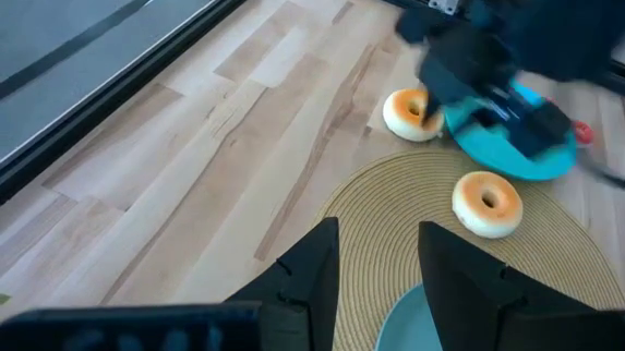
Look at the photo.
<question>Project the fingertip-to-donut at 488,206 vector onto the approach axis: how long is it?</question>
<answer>About 286 mm.</answer>
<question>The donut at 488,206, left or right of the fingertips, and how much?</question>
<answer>151 mm right.</answer>
